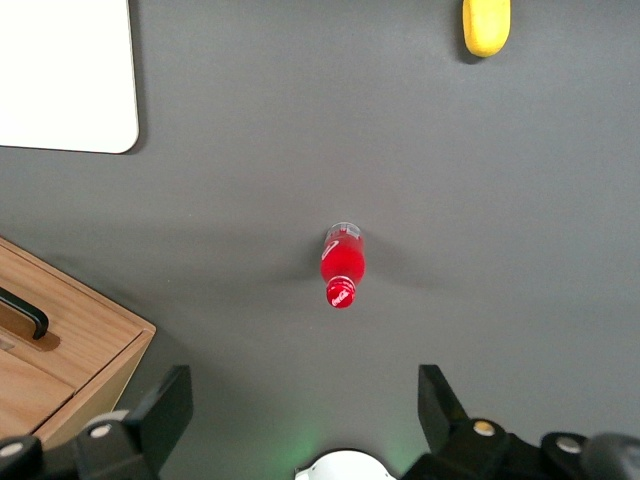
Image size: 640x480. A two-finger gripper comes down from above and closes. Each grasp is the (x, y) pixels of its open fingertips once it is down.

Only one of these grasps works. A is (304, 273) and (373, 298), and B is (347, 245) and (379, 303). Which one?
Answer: A

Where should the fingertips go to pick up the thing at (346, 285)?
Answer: [[316, 282], [364, 284]]

